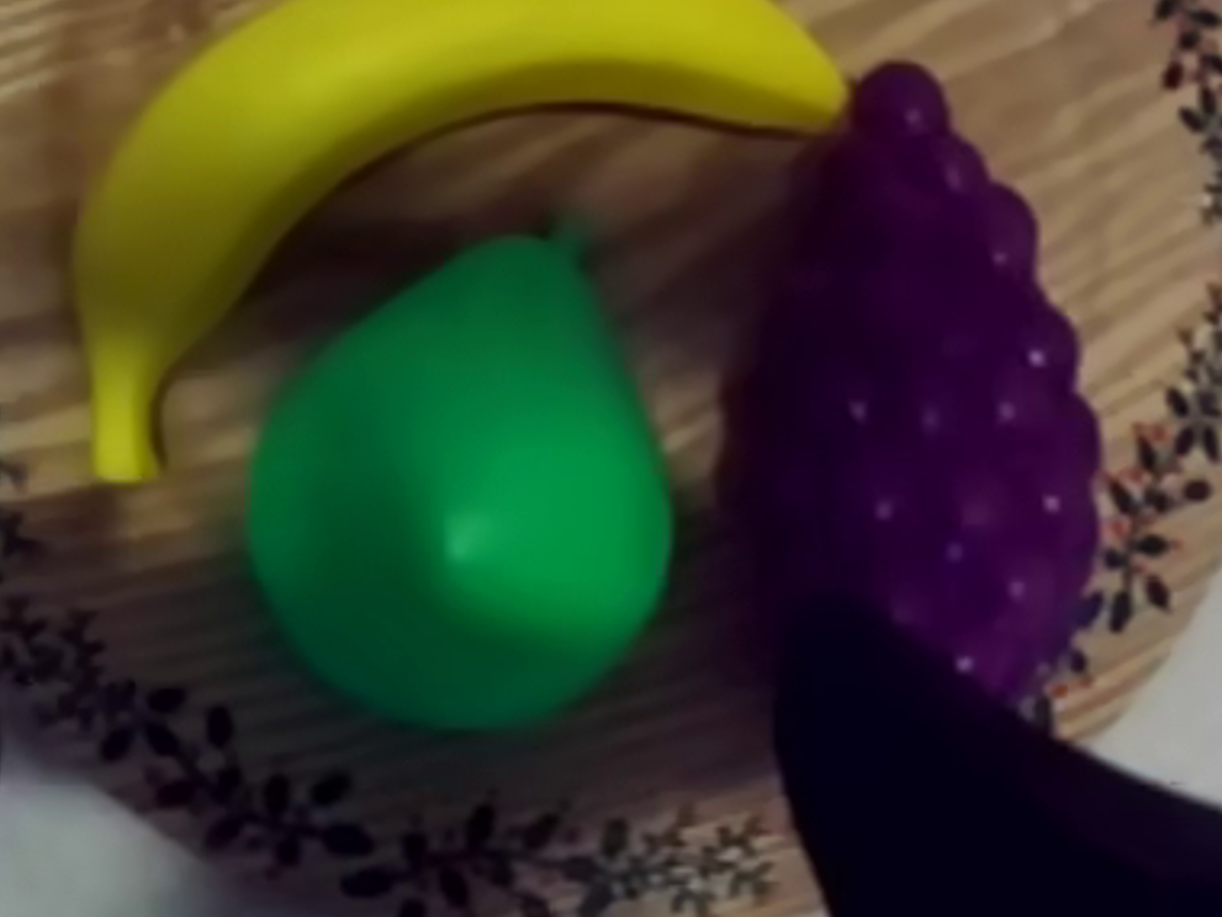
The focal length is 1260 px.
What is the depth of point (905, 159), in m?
0.196
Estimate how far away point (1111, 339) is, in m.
0.224
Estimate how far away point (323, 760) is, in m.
0.206
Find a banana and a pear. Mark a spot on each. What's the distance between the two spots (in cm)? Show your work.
Banana: pixel (461, 30), depth ≈ 19.7 cm
Pear: pixel (455, 474), depth ≈ 16.5 cm
Difference in the image plane ≈ 6.8 cm
Depth difference = 19.7 - 16.5 = 3.2 cm
Straight-line distance = sqrt(difference in the image plane^2 + depth difference^2) = sqrt(6.8^2 + 3.2^2) = 7.5 cm
